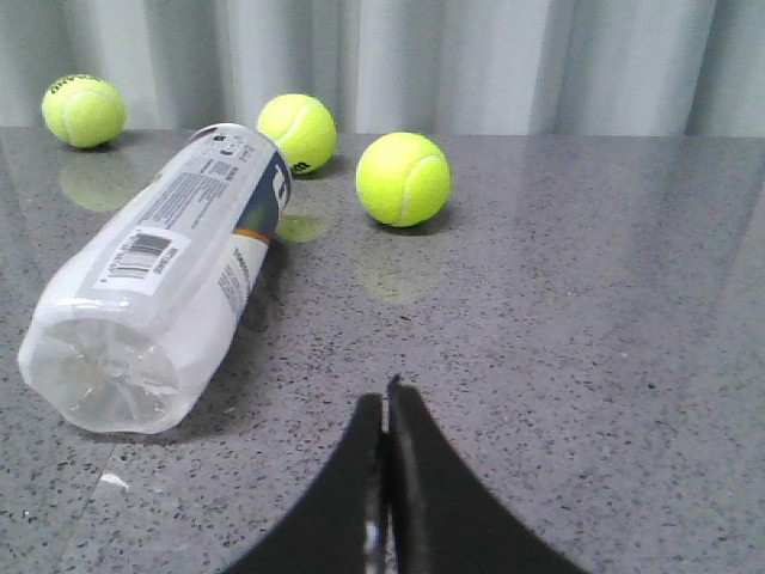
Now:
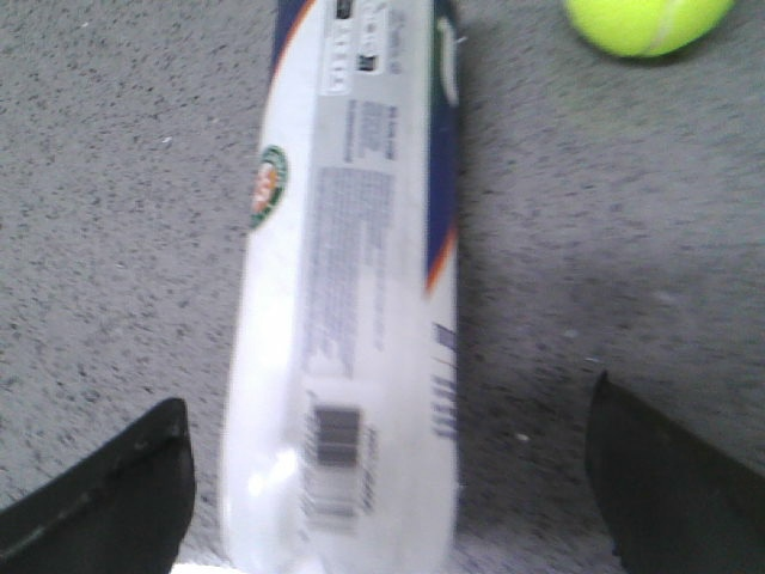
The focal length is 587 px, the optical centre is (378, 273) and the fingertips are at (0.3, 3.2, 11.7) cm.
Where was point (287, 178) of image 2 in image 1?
[159, 178]
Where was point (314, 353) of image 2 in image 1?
[147, 219]
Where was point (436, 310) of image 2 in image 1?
[240, 245]
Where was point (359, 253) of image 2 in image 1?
[194, 197]
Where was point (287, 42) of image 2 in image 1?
[181, 148]
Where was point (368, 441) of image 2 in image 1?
[170, 251]
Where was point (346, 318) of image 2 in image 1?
[174, 212]
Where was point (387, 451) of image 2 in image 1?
[183, 258]
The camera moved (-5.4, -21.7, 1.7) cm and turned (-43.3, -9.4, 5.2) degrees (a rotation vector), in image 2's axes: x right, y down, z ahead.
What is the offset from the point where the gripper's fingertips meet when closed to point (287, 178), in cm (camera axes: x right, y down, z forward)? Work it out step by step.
Same point in image 1: (159, 178)
Lens distortion: small
Corrected for the turn = (159, 178) rotated by (43.3, 9.4, -5.2) degrees = (139, -422)
Shift in y = -422 - 178 = -600 px
Pixels from centre = -422 - 273 = -695 px
Depth = (focal length × move down - pixels from centre × move ahead) / shift = (587 × (-21.7) - (-695) × 1.7) / (-600) = (-12737.9 - (-1181.5)) / (-600) = -11556.4 / (-600) = 19.3 cm
Right of the camera = (x - centre x) × depth / focal length = (287 - 378) × 19.3 / 587 = -3.0 cm
Down from the camera = (y - centre y) × depth / focal length = (178 - 273) × 19.3 / 587 = -3.1 cm
Offset = (right, down, depth) - fingertips = (-3.0, -3.1, 19.3) - (0.3, 3.2, 11.7) = (-3.3, -6.3, 7.6) cm
Between the fingers? no
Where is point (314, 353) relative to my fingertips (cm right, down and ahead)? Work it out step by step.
Same point in image 1: (147, 219)
Lens distortion: small
Corrected for the turn = (147, 219) rotated by (43.3, 9.4, -5.2) degrees = (148, -331)
Shift in y = -331 - 353 = -684 px
Pixels from centre = -331 - 273 = -604 px
Depth = (focal length × move down - pixels from centre × move ahead) / shift = (587 × (-21.7) - (-604) × 1.7) / (-684) = (-12737.9 - (-1026.8)) / (-684) = -11711.1 / (-684) = 17.1 cm
Right of the camera = (x - centre x) × depth / focal length = (314 - 378) × 17.1 / 587 = -1.9 cm
Down from the camera = (y - centre y) × depth / focal length = (353 - 273) × 17.1 / 587 = 2.3 cm
Offset = (right, down, depth) - fingertips = (-1.9, 2.3, 17.1) - (0.3, 3.2, 11.7) = (-2.2, -0.9, 5.4) cm
Between the fingers? no
